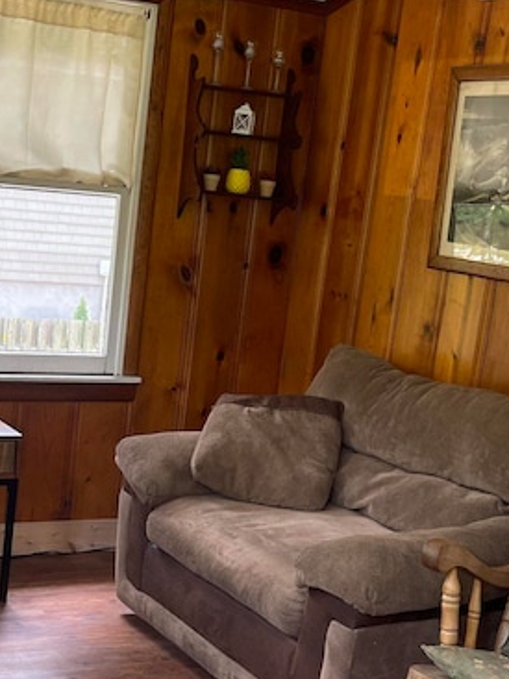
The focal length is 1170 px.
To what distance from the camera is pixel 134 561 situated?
155 inches

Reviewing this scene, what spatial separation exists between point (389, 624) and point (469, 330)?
141 cm

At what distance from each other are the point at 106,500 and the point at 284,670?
5.69ft

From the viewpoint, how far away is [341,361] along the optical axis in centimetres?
434

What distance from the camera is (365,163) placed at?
4.69 m

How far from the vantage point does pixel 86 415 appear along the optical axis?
4658 mm

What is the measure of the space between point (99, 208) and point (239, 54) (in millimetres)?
829

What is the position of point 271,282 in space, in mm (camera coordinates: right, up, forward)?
(65, 239, 5014)

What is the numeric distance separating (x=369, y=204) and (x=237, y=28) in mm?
874

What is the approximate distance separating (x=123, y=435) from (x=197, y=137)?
1.23m

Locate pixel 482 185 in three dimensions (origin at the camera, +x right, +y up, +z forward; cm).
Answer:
(76, 51, 411)

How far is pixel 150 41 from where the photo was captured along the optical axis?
459 cm

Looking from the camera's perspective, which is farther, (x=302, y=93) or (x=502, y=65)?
(x=302, y=93)

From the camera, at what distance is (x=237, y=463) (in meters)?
3.90

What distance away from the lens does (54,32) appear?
14.5 feet

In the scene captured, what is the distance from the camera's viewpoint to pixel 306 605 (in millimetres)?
3144

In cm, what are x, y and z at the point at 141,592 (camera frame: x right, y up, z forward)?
(-38, -86, 391)

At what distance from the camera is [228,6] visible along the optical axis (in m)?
4.70

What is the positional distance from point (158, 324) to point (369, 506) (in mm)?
1321

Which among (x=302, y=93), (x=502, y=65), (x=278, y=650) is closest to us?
(x=278, y=650)

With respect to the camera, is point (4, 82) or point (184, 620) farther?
point (4, 82)

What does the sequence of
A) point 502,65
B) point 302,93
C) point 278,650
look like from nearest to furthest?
point 278,650, point 502,65, point 302,93
